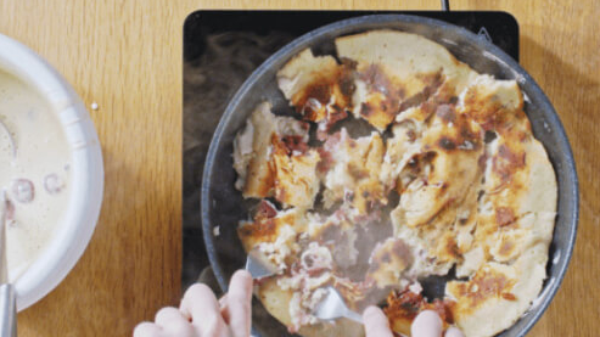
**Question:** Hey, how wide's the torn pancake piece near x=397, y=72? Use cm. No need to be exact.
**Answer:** about 9 centimetres

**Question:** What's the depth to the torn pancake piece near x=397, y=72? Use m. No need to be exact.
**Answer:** about 0.79 metres

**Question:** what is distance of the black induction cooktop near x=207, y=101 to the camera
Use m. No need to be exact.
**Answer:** about 0.81 metres

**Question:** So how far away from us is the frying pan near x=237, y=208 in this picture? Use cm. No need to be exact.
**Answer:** about 79 centimetres

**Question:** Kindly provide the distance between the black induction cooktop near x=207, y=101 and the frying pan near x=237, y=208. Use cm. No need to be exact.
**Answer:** about 9 centimetres

